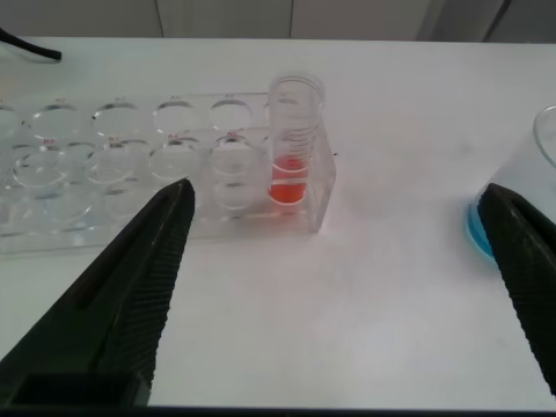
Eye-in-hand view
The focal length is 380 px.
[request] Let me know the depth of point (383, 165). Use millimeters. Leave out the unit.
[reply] 324
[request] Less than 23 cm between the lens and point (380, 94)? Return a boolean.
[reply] false
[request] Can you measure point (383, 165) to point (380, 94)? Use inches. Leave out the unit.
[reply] 3.6
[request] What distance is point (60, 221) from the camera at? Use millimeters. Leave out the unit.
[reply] 256
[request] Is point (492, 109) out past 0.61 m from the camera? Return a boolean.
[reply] false
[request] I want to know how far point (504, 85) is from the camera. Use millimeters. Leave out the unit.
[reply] 393
